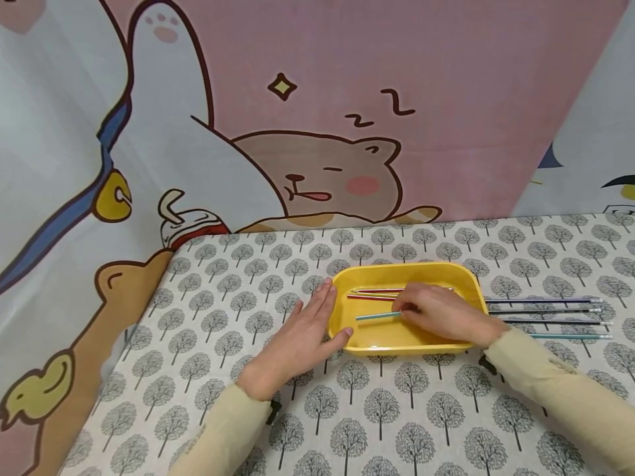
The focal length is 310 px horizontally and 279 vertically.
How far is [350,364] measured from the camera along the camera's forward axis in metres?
0.49

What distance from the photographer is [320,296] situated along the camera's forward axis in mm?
504

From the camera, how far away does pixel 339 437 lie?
0.42 meters

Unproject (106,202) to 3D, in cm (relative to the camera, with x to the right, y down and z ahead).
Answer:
(-32.3, -6.0, 51.8)

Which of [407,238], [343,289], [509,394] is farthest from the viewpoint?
[407,238]

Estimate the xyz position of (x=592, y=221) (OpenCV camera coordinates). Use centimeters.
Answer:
(56.9, -3.7, 58.8)

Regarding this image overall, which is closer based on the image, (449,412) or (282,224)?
(449,412)

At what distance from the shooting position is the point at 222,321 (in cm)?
60.1

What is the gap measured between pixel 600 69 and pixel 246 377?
0.65 metres

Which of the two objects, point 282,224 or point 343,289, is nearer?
point 343,289

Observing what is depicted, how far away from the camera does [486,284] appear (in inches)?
21.30

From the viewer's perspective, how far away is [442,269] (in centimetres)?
51.2

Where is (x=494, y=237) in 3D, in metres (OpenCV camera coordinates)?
(0.367, 0.000, 0.610)

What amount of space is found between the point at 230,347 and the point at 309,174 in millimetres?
369

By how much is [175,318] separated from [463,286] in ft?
1.76

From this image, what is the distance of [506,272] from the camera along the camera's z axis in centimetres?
55.1

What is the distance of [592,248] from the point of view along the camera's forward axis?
549 mm

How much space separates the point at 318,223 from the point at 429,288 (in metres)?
0.33

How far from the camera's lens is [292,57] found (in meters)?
0.42

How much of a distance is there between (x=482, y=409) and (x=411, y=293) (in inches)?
7.81

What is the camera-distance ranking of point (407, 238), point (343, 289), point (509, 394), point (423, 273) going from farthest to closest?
1. point (407, 238)
2. point (343, 289)
3. point (423, 273)
4. point (509, 394)

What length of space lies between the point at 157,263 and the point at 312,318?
0.39 metres

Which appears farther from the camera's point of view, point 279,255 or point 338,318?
point 279,255
